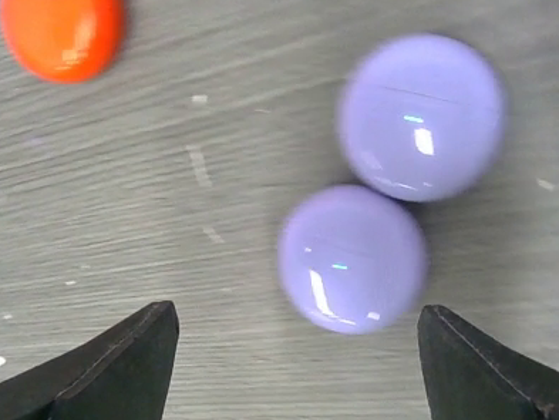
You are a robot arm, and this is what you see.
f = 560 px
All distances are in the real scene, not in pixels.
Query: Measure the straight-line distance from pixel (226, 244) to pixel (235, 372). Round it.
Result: My estimate is 2 inches.
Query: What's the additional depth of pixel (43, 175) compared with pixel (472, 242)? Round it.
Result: It's 3 inches deeper.
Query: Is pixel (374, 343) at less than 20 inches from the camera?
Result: Yes
